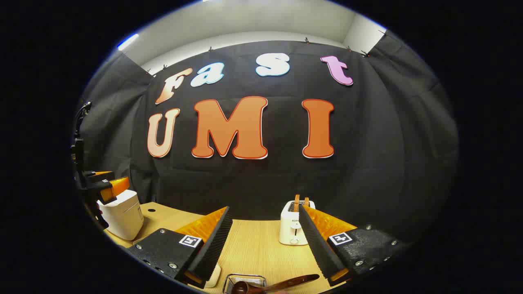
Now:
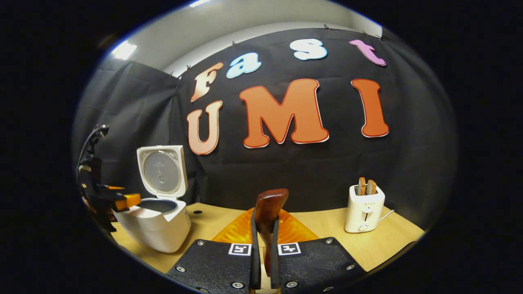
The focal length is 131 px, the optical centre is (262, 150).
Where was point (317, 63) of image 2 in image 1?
[275, 80]
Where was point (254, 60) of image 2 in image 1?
[218, 71]
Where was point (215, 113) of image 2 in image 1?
[172, 120]
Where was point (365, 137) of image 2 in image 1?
[306, 157]
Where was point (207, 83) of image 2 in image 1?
[173, 88]
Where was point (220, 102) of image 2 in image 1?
[177, 109]
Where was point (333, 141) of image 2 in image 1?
[272, 158]
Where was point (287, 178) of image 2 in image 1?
[227, 188]
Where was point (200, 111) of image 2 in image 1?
[160, 115]
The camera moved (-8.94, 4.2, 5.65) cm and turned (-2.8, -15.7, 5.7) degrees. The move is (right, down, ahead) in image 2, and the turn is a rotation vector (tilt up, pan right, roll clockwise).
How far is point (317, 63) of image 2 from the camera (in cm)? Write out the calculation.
In image 1: (275, 80)
Lens distortion: too large to triangulate
Depth by eye ≈ 45.4 cm
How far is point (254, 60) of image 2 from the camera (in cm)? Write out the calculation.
In image 1: (218, 71)
Lens distortion: too large to triangulate
Depth by eye ≈ 57.8 cm
